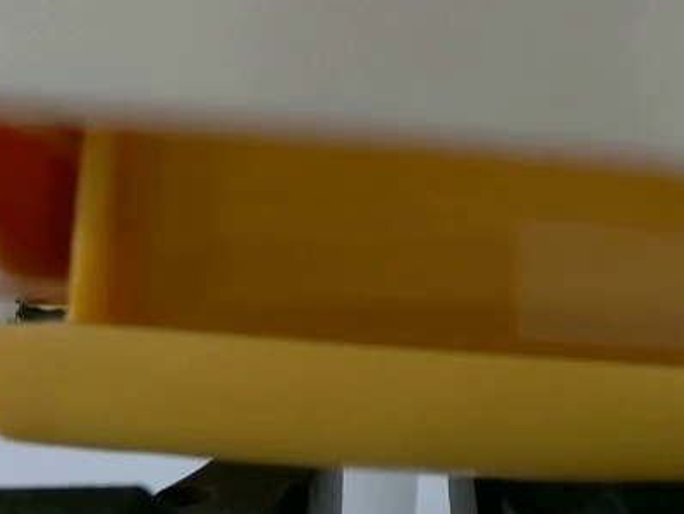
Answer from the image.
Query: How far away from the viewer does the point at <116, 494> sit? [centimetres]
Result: roughly 3.5 cm
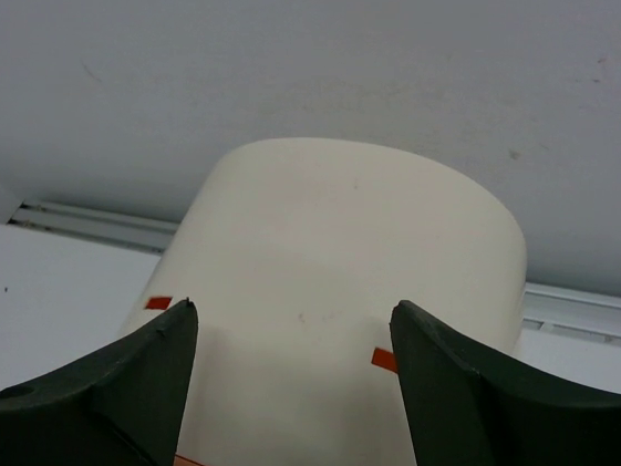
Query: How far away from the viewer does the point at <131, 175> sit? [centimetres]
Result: roughly 54.1 cm
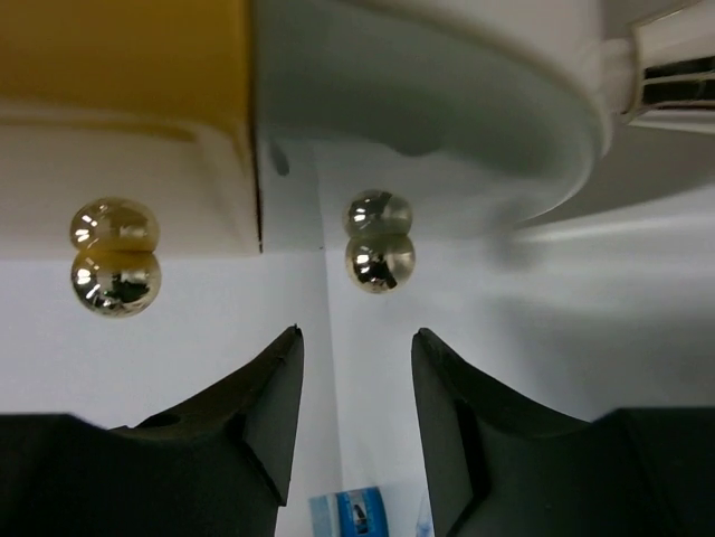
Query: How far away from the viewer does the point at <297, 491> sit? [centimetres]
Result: roughly 77.9 cm
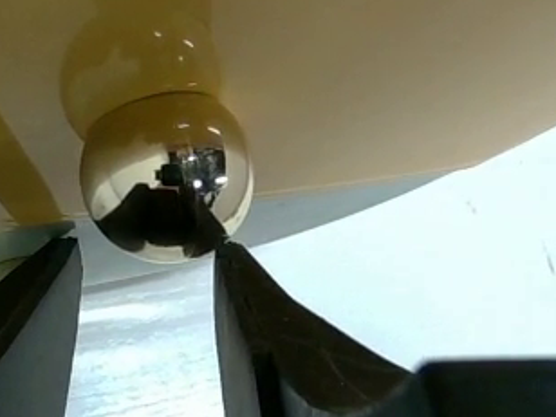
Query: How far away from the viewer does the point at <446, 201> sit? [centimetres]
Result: roughly 31.8 cm
